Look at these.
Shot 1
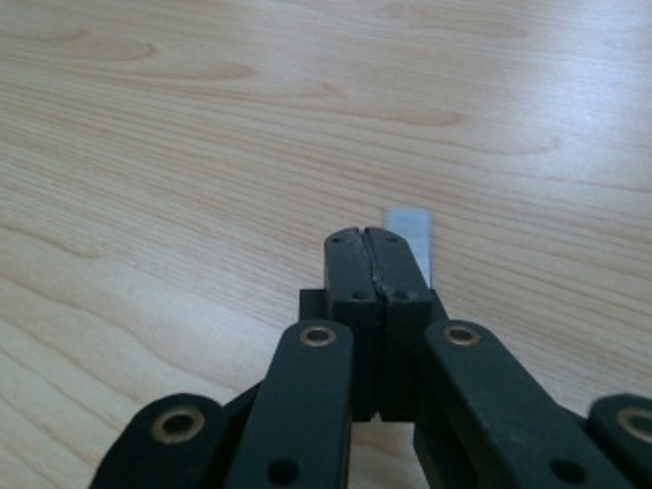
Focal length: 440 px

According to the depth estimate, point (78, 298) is 12.8 cm from the camera.
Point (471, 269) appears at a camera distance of 12.3 cm.
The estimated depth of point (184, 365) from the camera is 11.5 cm.
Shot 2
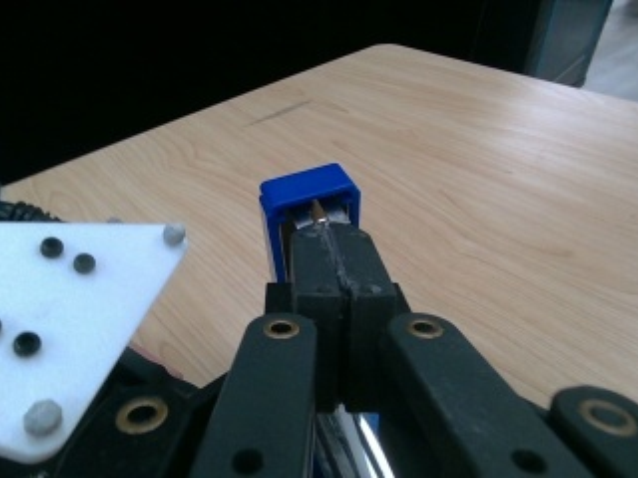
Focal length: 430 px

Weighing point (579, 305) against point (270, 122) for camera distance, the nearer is point (579, 305).
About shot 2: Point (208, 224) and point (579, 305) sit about 24.1 cm from each other.
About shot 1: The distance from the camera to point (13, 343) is 12.2 cm.
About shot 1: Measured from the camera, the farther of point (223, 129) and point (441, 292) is point (223, 129).
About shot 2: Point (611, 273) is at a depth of 26.4 cm.
